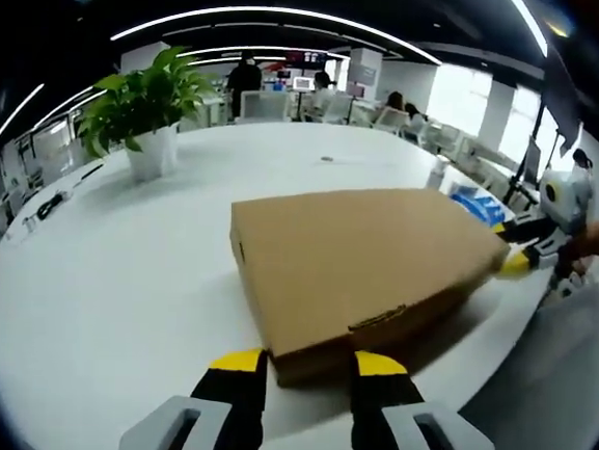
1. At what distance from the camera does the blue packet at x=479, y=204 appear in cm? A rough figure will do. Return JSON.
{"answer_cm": 41}
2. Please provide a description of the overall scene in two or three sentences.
The photo shows a white table in an open office, with a brown cardboard box in front of a gripper with yellow-tipped fingers. A second gripper is visible on the right, near a blue item, and a leafy green plant in a white pot stands on the left of the table. People, chairs and bright windows can be seen in the background.
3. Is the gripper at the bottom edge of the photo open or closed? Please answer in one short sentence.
The gripper is open.
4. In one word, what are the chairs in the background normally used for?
Sitting
